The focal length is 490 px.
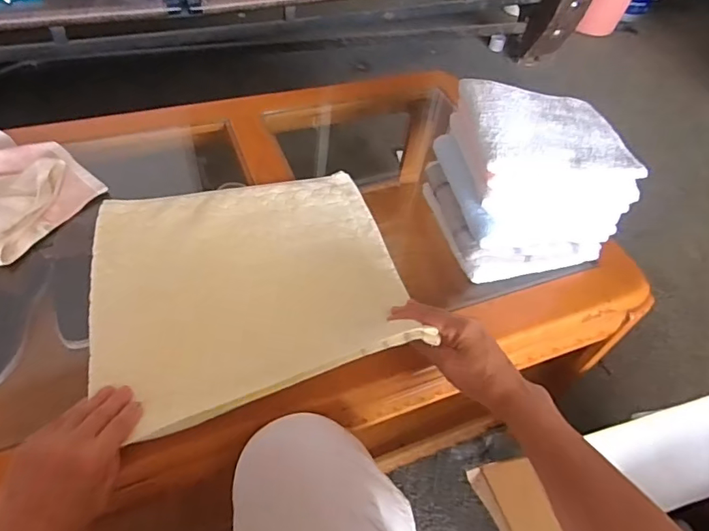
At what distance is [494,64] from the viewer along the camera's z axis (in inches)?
70.05

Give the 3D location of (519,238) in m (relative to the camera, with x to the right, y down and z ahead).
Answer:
(0.197, -0.035, 0.601)

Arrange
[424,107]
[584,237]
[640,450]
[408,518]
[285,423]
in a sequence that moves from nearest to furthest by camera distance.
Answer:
[285,423] < [408,518] < [584,237] < [640,450] < [424,107]

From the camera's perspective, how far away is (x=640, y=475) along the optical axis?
71.3 cm

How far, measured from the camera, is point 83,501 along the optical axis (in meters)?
0.393

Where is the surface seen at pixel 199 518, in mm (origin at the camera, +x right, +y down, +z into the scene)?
(-224, 362, 729)

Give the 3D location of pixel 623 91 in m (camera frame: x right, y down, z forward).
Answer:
(0.825, -0.539, 1.523)

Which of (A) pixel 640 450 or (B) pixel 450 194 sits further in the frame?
(A) pixel 640 450

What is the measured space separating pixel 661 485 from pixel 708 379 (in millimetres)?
420

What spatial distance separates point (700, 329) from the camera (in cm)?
106.5

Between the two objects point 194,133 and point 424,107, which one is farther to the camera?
point 424,107

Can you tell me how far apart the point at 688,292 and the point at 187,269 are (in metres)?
1.050

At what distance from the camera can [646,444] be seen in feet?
2.333

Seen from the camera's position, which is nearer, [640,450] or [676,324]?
[640,450]

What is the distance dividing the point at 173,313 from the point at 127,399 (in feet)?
0.370

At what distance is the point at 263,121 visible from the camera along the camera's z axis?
83.6cm

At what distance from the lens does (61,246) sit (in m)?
0.892

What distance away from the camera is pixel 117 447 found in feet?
1.392

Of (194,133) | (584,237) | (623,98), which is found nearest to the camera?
(584,237)

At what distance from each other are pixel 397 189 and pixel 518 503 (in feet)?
2.373

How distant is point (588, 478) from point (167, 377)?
0.395 m

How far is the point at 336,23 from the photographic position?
1346 mm

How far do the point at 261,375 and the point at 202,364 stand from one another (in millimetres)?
65
